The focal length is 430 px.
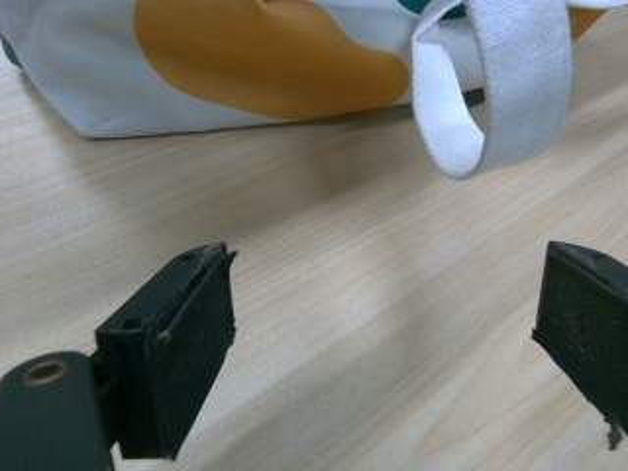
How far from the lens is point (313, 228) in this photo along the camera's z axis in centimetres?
16.6

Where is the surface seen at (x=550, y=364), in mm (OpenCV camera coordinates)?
(80, 43, 136)

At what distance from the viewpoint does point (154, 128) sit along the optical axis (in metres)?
0.188

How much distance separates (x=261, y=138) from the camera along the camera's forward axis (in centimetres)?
19.6

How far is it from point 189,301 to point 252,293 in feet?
0.229

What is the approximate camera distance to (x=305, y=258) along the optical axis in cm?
15.7

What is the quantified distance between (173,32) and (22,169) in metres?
0.083

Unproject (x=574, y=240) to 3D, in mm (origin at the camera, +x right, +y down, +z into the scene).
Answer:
(111, 2, 171)

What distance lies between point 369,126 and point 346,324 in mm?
108

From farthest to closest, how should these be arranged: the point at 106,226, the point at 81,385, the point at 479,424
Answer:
the point at 106,226 → the point at 479,424 → the point at 81,385

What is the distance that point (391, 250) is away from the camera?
161 mm

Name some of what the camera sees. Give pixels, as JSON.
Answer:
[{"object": "strap", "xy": [515, 83]}]

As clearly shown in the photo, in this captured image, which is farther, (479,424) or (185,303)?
(479,424)

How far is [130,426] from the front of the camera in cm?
6.9

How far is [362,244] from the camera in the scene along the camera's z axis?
0.532 feet

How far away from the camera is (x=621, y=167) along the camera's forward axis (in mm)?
202

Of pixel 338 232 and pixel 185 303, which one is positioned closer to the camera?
pixel 185 303

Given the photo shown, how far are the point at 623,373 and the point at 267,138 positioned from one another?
164 millimetres
